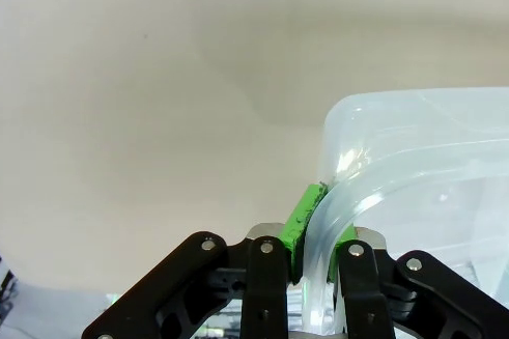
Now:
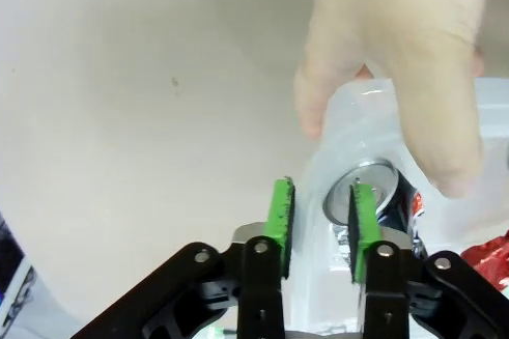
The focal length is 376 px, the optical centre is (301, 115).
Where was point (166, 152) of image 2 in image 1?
[105, 27]
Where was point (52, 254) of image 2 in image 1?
out of view
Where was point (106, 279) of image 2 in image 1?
[48, 225]
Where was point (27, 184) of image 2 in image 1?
out of view
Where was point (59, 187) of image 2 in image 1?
out of view
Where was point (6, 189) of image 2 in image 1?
out of view
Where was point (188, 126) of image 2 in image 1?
out of view
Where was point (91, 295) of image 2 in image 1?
[36, 251]
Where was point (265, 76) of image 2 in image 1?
out of view
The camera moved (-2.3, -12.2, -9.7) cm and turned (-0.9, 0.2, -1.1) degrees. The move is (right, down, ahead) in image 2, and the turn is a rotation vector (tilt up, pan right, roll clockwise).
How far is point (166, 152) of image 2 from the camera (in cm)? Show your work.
Same point in image 1: (105, 27)
Lens distortion: too large to triangulate
Depth ≈ 38.0 cm
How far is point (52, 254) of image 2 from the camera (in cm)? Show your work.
Same point in image 1: out of view, so can't triangulate
Depth ≈ 44.7 cm
